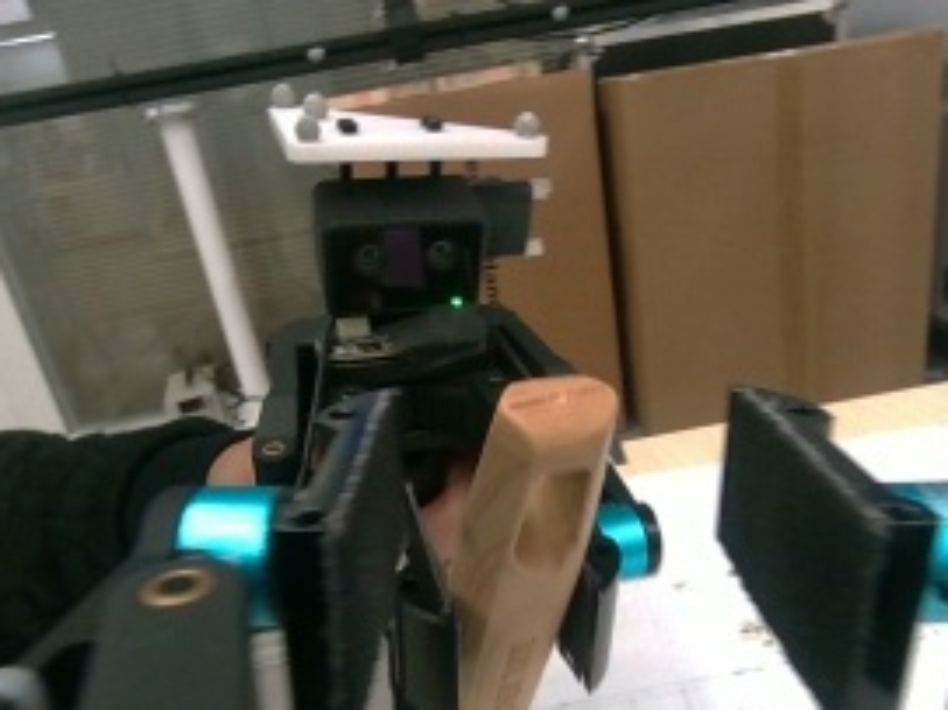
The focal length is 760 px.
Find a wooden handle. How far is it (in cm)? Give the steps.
Position in the image: (540, 473)
Edges: (455, 557), (570, 588)
Span in the image = sqrt((570 - 455)**2 + (588 - 557)**2) = 119 px
Actual span ~ 1.8 cm
Depth = focal length * actual span / span in the image = 760 * 1.8 / 119 = 11.5 cm
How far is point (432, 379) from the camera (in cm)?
21.2
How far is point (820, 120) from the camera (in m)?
1.680
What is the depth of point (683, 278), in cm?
172.2
